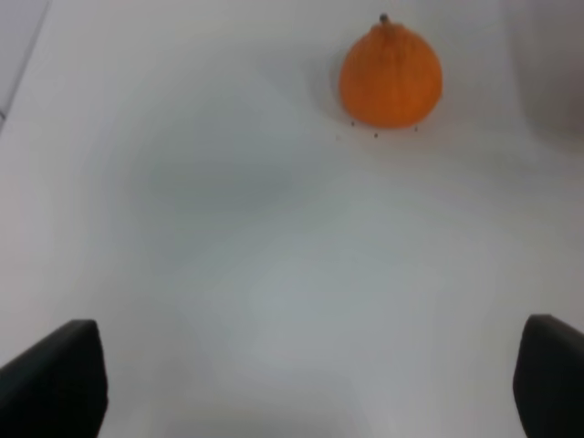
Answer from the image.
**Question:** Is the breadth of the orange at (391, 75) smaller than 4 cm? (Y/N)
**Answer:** N

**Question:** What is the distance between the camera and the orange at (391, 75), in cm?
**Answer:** 41.4

